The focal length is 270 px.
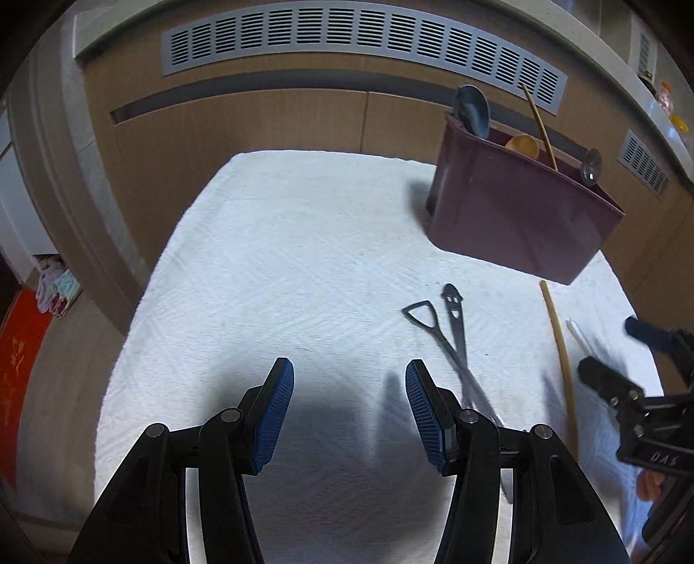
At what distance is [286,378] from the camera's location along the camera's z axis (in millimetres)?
104

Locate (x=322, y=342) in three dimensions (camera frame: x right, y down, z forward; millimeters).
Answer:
(-15, 29, 154)

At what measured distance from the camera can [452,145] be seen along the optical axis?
161 millimetres

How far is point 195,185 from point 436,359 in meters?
0.45

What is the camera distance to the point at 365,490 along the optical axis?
0.342 ft

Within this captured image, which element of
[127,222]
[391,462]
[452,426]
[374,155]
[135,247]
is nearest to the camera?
[452,426]

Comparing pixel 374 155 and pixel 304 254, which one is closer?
pixel 304 254

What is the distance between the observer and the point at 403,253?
209mm

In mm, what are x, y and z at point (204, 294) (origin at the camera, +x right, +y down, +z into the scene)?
(-98, 1, 165)

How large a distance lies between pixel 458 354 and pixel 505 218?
114 mm

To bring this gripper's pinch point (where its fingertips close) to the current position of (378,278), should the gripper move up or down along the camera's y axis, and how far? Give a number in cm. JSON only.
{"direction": "up", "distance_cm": 4.5}

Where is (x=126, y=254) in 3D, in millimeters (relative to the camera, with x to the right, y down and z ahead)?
(-497, -86, 441)

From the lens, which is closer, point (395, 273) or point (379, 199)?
point (395, 273)

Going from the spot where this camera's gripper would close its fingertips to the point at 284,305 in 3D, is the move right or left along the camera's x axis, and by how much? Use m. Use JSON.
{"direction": "left", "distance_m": 0.041}

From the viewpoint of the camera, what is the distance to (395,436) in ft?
0.40

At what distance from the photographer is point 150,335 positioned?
140mm

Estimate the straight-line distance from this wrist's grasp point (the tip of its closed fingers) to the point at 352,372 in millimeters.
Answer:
17

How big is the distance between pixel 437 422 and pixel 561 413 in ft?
0.46

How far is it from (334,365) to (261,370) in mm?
41

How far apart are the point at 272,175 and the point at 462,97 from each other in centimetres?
21.3

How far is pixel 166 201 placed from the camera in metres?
0.39

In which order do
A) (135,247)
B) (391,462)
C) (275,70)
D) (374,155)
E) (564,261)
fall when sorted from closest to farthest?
(391,462) < (564,261) < (275,70) < (374,155) < (135,247)

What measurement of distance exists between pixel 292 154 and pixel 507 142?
263mm

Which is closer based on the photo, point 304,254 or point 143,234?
point 304,254

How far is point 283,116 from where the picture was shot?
29.9 cm

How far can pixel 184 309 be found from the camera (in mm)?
155

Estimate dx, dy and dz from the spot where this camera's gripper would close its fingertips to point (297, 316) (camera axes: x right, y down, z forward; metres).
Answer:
(-0.031, -0.020, 0.033)
